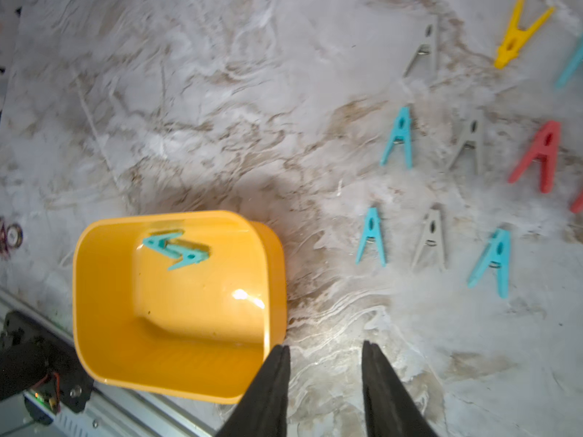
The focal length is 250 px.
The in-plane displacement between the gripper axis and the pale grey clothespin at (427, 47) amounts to 9.6 centimeters to the right and 11.9 centimeters up.
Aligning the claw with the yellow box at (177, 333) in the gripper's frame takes 19.4 centimeters to the left and 17.8 centimeters down.
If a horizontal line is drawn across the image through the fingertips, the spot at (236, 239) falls above it.
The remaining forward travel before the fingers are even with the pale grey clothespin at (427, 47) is 22.0 centimeters.
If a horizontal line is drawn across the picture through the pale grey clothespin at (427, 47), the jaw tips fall below it.
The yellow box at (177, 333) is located 30.6 centimeters from the end effector's fingertips.
